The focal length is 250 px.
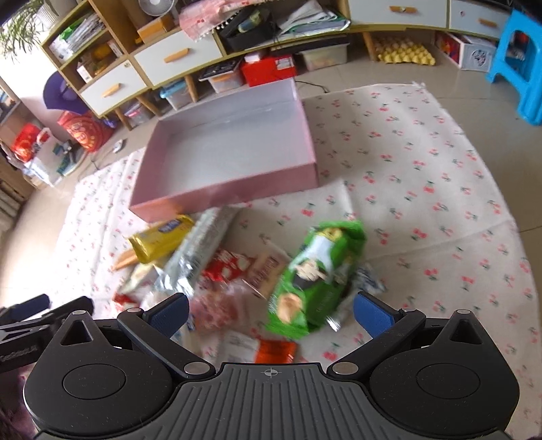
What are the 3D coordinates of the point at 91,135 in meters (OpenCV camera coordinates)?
(-1.082, -0.587, 1.146)

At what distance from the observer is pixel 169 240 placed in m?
0.266

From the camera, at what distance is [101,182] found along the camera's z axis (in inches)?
17.58

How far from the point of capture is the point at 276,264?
0.799 ft

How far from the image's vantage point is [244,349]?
222 millimetres

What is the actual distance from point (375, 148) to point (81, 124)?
5.084ft

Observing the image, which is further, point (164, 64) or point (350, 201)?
point (164, 64)

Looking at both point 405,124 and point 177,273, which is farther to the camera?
point 405,124

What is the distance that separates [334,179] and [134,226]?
0.295 metres

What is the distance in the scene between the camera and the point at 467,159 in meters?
0.241

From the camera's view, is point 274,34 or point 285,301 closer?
point 285,301

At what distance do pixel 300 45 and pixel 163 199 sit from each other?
92.7 centimetres

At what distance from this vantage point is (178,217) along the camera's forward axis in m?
0.308

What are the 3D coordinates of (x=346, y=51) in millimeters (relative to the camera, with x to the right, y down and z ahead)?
(324, -802, 869)

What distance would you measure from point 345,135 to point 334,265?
0.673 feet

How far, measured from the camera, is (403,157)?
0.917 feet

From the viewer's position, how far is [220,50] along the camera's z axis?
0.823m

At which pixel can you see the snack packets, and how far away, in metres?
(315, 278), 0.197 metres
